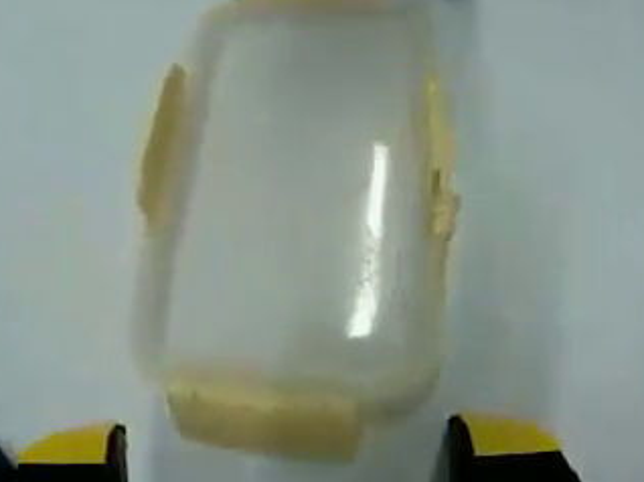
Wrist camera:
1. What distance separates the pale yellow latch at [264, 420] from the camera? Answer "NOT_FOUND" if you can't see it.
13.8 centimetres
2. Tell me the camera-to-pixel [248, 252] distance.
15.7 centimetres
